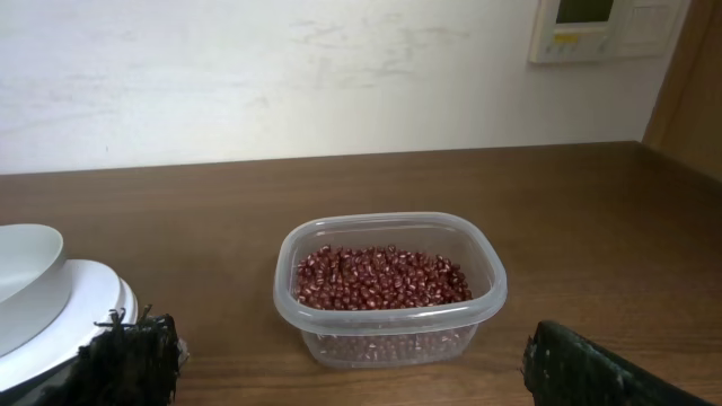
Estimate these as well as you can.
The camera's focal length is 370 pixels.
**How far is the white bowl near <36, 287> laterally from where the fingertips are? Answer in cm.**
21.7 to the left

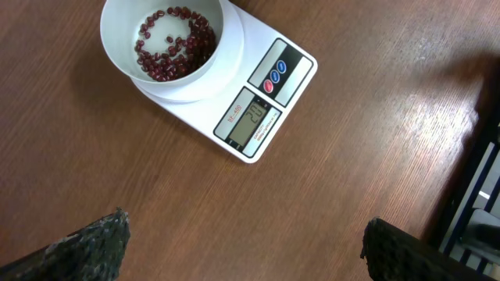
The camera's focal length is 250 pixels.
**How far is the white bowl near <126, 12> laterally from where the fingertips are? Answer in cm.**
13.0 to the left

